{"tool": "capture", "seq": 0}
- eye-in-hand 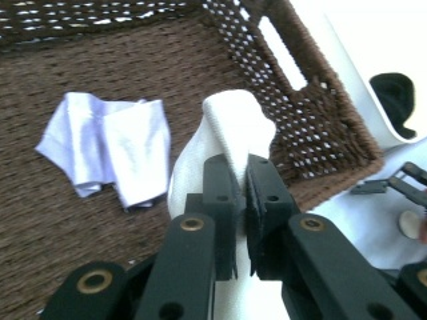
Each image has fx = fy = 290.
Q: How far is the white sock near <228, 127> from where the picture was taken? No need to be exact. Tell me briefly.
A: Depth: 12 centimeters.
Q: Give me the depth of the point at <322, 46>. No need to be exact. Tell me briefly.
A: The point at <322, 46> sits about 35 centimeters away.
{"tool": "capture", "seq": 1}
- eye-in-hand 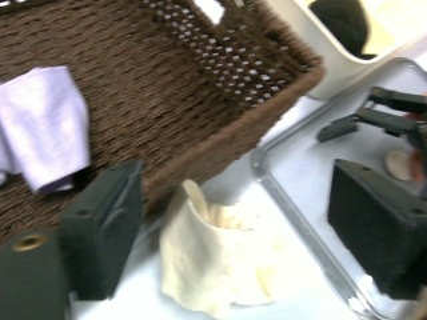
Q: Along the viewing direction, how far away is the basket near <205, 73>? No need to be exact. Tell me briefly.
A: 30 centimeters from the camera.
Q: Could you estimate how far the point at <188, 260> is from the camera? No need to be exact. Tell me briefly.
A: That's 21 centimeters.
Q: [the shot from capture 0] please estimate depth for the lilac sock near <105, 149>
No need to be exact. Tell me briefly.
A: I'd say 26 centimeters.
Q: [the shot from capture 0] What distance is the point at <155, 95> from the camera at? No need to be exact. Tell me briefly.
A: That's 31 centimeters.
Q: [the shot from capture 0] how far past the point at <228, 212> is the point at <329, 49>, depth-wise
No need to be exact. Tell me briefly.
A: The point at <329, 49> is 26 centimeters farther back.
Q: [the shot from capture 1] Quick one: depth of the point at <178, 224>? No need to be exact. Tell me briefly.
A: I'd estimate 21 centimeters.
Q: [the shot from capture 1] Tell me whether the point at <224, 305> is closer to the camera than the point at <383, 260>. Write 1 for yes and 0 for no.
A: 0
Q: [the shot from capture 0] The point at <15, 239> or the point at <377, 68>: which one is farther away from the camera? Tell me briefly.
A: I think the point at <377, 68>.
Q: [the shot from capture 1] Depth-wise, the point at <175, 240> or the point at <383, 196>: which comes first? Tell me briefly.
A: The point at <383, 196>, by the look of it.
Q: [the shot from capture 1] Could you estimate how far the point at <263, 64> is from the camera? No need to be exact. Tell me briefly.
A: The camera is 22 centimeters from the point at <263, 64>.
